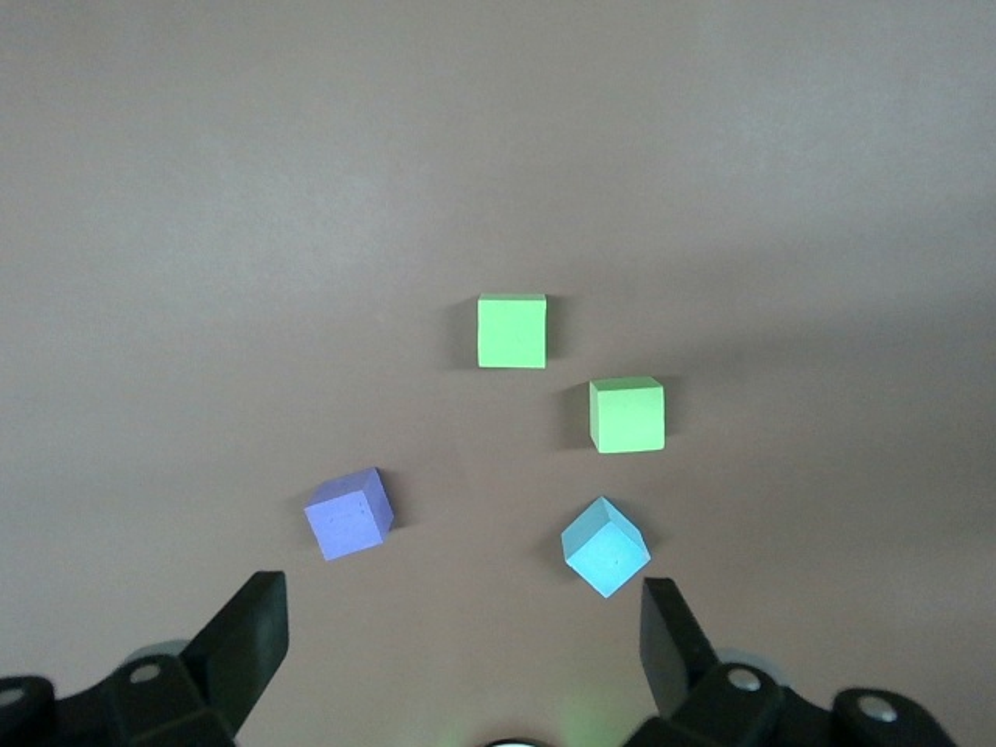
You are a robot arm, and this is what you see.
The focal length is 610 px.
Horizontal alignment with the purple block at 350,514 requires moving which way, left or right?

Left

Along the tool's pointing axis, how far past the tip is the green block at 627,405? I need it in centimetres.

38.7 cm

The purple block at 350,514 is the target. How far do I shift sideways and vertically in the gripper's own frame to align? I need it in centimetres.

Left by 13.6 cm and down by 10.2 cm

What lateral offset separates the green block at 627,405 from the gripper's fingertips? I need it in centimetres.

Right by 12.3 cm

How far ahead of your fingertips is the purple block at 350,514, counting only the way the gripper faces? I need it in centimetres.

40.4 cm

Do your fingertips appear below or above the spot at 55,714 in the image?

Above

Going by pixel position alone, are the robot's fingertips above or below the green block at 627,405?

Below

